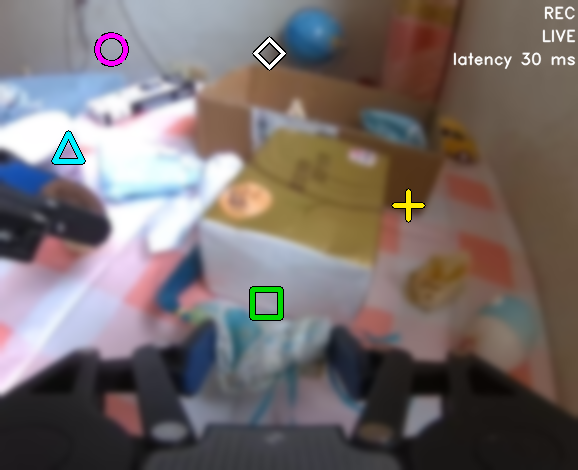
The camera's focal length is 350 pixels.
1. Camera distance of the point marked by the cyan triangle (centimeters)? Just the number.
25.1
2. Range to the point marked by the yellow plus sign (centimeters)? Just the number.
30.0
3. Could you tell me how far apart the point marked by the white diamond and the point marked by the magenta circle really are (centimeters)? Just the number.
75.2
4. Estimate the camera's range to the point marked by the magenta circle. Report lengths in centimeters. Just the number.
128.7
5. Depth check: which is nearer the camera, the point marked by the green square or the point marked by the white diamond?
point marked by the green square
